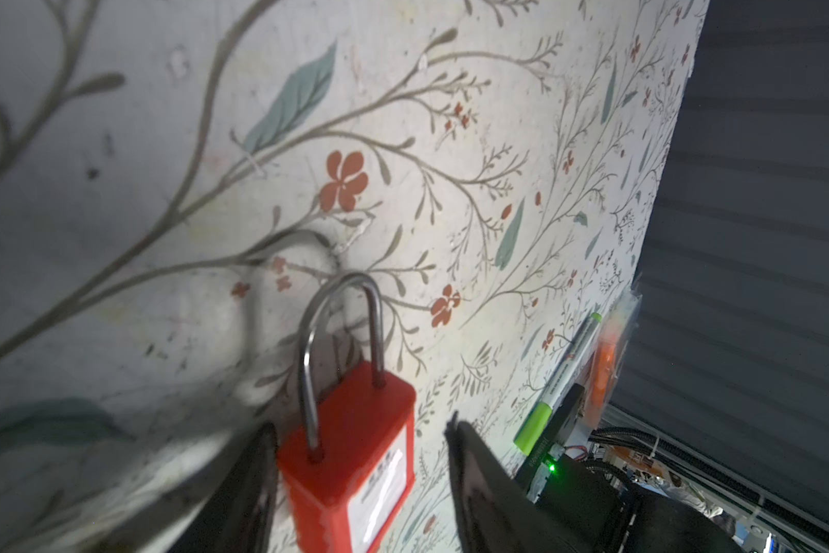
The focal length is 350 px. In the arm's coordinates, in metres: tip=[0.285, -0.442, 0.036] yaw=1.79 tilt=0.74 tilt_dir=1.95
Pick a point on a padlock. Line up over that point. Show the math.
Padlock: at (347, 479)
Spot straight below the gripper: (356, 442)
Offset right in the image: about -0.006 m
Offset up in the image: about -0.004 m
Image right, in the arm's axes = (cos(yaw), sin(yaw)) = (cos(1.79), sin(1.79)) = (-0.217, 0.976)
Image up, in the arm's axes = (-sin(yaw), cos(yaw)) = (-0.976, -0.217)
Move = offset right * image right + offset up * image up = -0.006 * (-0.217, 0.976) + (-0.004) * (-0.976, -0.217) = (0.005, -0.005) m
Goal = tip + move = (0.285, -0.442) + (0.005, -0.005) = (0.290, -0.447) m
Length of the move = sqrt(0.005^2 + (-0.005)^2) = 0.007 m
Already lined up (within 0.02 m)? 0.007 < 0.02, so yes
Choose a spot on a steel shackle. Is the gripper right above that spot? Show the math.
Steel shackle: at (347, 279)
Spot straight below the gripper: (356, 442)
Offset right in the image: about 0.007 m (as if seen from straight overhead; perspective puts the point's pixel left of the landing spot)
Offset up in the image: about 0.039 m
Image right, in the arm's axes = (cos(yaw), sin(yaw)) = (cos(1.79), sin(1.79)) = (-0.217, 0.976)
Image up, in the arm's axes = (-sin(yaw), cos(yaw)) = (-0.976, -0.217)
Move = offset right * image right + offset up * image up = 0.007 * (-0.217, 0.976) + 0.039 * (-0.976, -0.217) = (-0.040, -0.002) m
Goal = tip + move = (0.285, -0.442) + (-0.040, -0.002) = (0.245, -0.444) m
Length of the move = sqrt((-0.040)^2 + (-0.002)^2) = 0.040 m
Lined up (within 0.02 m)? 0.040 >= 0.02, so no
